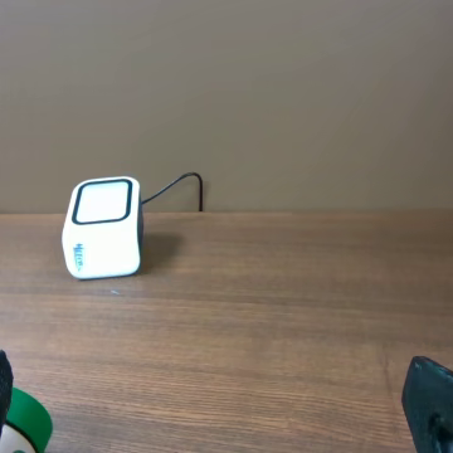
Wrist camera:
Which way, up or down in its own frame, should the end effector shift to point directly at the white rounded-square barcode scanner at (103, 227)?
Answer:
down
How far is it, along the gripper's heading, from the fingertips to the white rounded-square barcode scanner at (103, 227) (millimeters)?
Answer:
365 millimeters
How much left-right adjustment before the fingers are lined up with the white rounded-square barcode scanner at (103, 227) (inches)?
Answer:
4.9 inches left
